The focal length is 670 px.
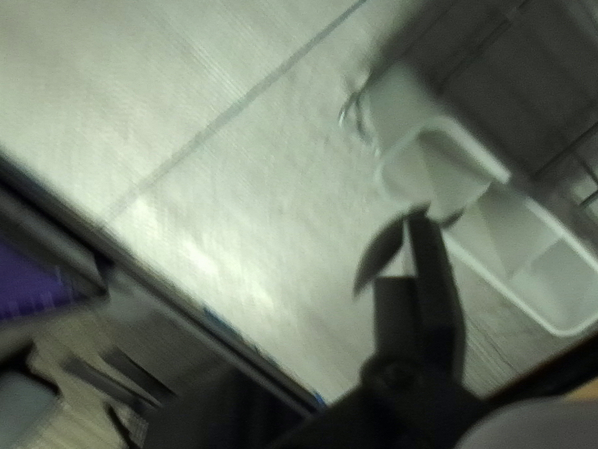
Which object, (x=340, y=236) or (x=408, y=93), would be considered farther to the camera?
(x=340, y=236)

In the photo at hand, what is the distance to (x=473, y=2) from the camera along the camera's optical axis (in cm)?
36.0

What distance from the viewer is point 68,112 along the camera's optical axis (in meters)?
0.394

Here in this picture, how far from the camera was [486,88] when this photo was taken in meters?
0.386

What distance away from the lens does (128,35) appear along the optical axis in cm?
37.0

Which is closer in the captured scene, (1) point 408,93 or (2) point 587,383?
(1) point 408,93

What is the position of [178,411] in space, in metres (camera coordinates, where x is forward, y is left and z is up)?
(1.722, 0.299, -0.470)

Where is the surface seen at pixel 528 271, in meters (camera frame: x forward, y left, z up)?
(0.339, -0.118, -0.024)

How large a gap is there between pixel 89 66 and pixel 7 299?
0.712 ft

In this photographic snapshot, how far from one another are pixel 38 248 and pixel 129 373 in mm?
1436

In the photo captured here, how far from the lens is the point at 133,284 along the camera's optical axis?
463 millimetres

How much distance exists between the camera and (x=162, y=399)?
184.4 centimetres

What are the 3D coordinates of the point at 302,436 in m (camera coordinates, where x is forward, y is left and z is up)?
(0.103, -0.001, -0.032)

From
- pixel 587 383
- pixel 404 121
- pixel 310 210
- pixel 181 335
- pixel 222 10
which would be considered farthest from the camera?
pixel 181 335

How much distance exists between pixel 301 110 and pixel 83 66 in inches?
4.74

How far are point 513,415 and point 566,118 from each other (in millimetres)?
354

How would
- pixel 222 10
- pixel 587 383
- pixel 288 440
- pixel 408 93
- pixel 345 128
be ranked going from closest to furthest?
pixel 288 440, pixel 408 93, pixel 222 10, pixel 345 128, pixel 587 383

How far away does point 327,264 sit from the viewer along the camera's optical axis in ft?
1.492

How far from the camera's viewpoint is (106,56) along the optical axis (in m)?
0.376

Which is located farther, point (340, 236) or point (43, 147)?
point (340, 236)

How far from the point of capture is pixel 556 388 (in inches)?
19.65

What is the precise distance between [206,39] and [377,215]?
0.151 meters
